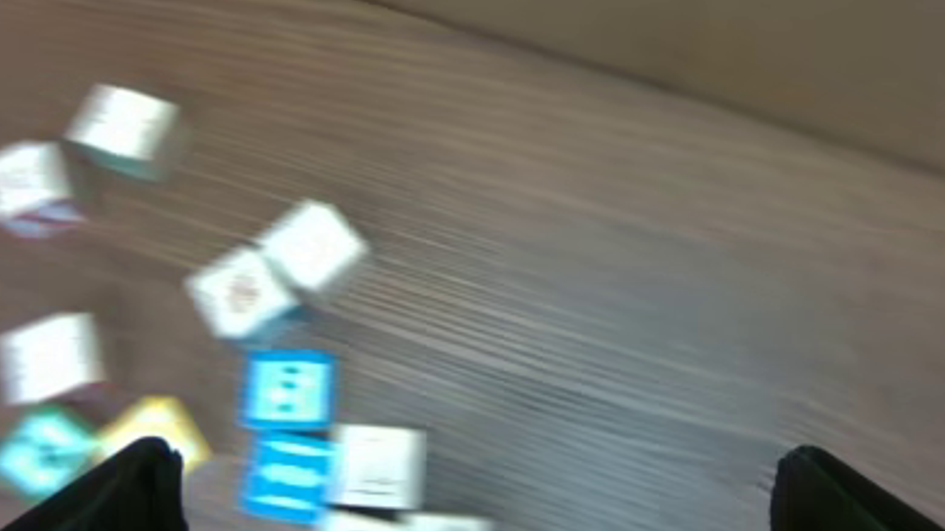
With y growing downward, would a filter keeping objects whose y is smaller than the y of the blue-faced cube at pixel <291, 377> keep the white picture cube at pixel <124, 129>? yes
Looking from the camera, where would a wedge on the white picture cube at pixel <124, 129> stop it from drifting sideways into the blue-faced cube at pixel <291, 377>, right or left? right
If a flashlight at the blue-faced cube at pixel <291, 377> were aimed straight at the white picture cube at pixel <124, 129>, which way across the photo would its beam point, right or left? left
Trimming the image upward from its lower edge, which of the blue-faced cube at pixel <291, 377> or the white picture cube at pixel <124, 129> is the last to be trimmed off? the white picture cube
